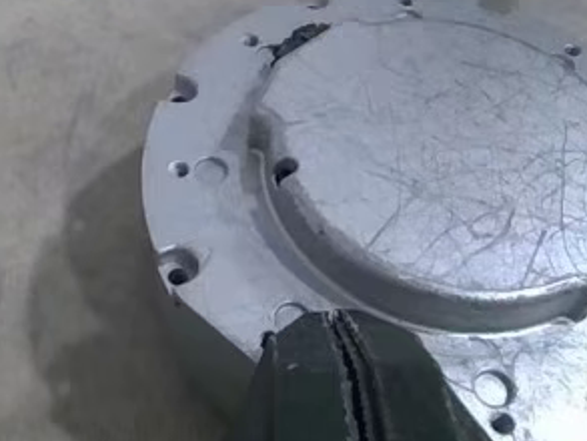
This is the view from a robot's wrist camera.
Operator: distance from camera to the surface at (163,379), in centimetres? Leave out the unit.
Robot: 13.0
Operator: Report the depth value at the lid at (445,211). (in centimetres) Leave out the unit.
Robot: 11.0
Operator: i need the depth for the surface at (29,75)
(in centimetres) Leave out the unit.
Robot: 16.9
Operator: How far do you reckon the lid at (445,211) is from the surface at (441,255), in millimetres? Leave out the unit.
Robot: 8
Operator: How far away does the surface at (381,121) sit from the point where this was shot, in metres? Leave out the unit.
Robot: 0.120
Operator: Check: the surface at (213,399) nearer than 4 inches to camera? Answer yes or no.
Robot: no
